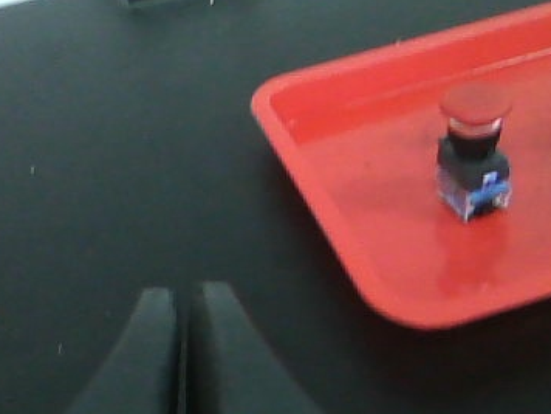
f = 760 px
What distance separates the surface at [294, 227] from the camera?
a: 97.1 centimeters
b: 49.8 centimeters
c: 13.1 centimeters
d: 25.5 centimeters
b
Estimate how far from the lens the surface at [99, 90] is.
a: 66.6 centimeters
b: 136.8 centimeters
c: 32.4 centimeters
a
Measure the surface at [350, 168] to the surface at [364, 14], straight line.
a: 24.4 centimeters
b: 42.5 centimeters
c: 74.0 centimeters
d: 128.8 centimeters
a
